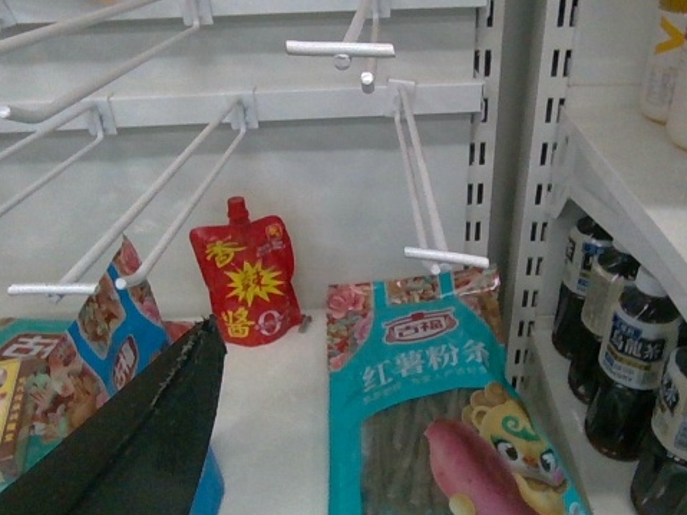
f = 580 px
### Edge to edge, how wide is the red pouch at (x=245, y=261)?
Roughly 9 cm.

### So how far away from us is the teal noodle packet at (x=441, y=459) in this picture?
Roughly 45 cm.

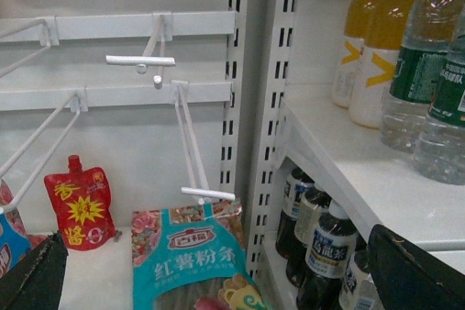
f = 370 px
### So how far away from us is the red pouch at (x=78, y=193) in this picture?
Roughly 59 cm.

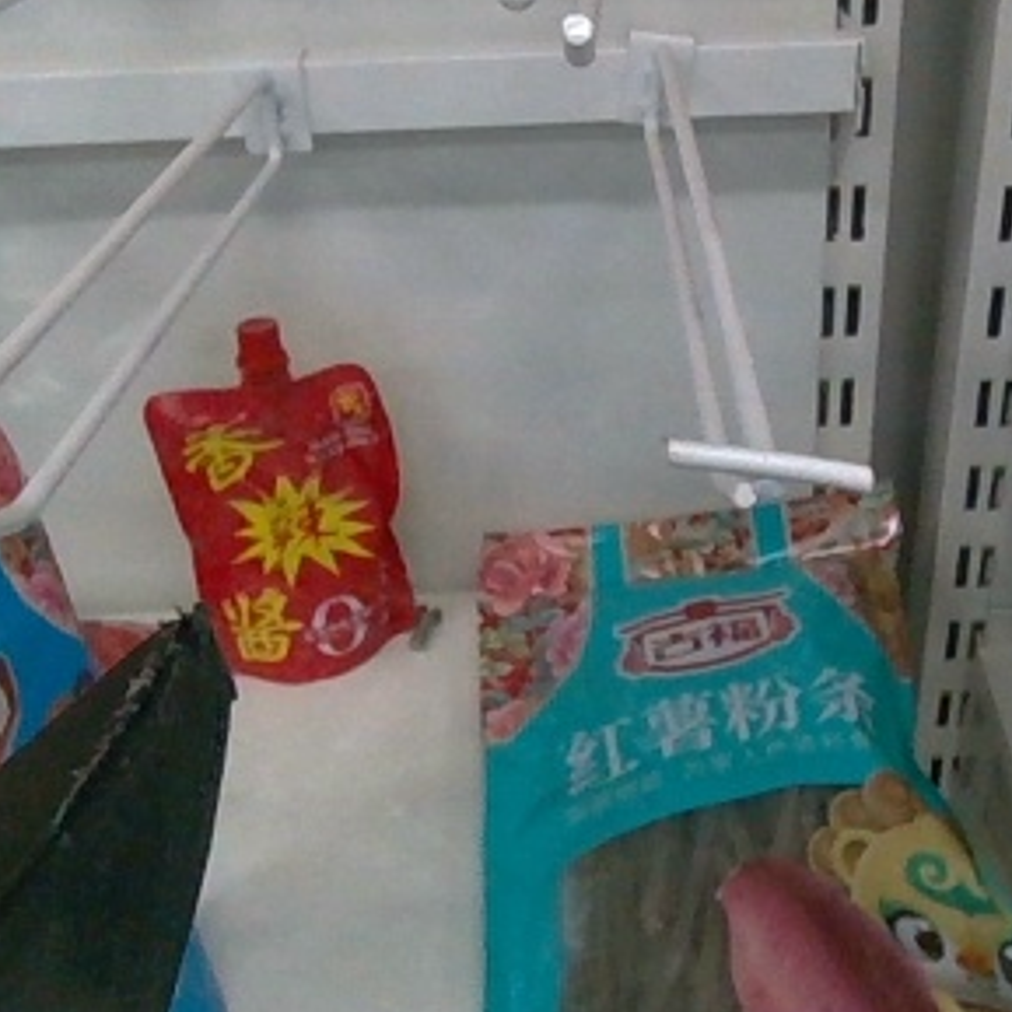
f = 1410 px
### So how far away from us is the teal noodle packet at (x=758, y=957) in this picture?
Roughly 45 cm.

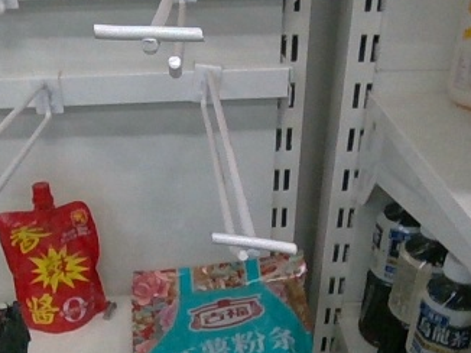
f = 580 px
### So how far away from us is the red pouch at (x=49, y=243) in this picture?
Roughly 59 cm.

